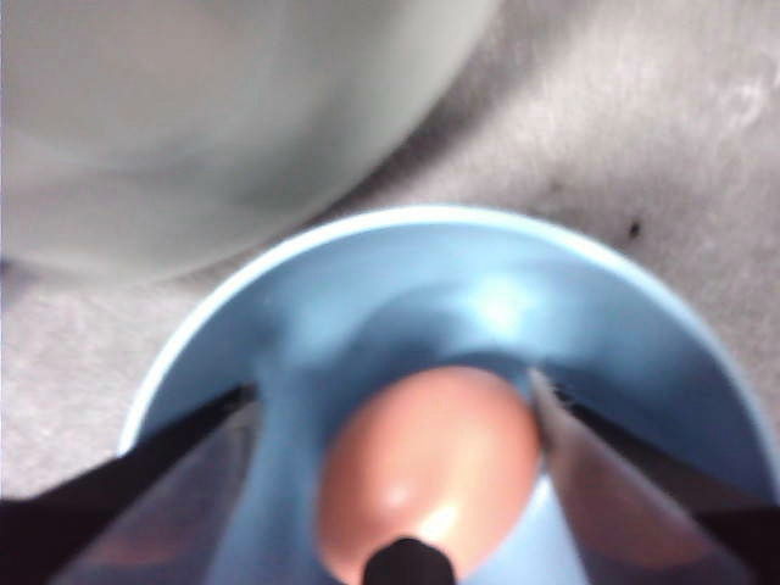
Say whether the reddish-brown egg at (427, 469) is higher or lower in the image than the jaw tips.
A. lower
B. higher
A. lower
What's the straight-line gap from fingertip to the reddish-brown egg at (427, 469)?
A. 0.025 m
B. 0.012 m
A. 0.025 m
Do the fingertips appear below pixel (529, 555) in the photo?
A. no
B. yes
A. no
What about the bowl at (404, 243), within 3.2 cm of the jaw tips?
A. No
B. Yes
A. No
